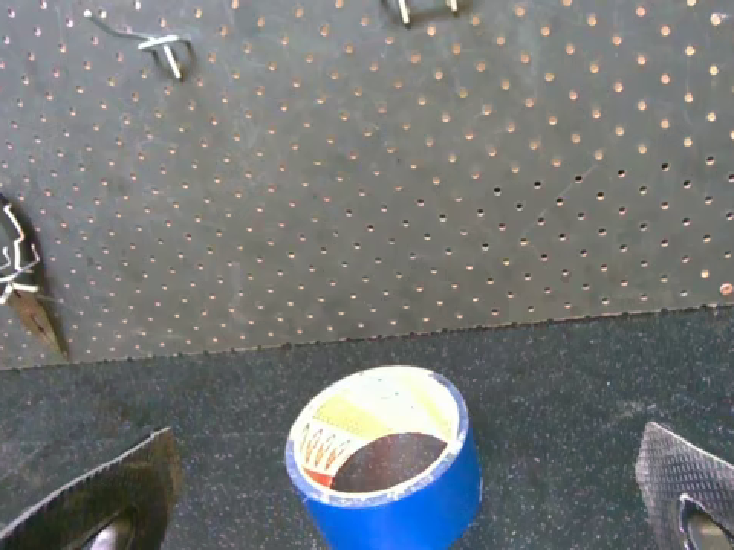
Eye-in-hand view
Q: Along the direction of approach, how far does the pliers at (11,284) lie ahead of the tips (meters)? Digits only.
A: 0.268
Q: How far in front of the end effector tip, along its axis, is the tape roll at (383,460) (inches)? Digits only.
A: 5.1
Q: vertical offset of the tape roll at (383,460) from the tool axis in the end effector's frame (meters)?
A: down by 0.152
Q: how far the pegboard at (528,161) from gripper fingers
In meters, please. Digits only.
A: 0.253
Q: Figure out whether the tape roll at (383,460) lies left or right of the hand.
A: left
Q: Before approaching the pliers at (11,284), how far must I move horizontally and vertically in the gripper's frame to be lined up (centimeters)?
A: left by 32.2, then down by 11.8
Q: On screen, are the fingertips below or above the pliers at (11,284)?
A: below
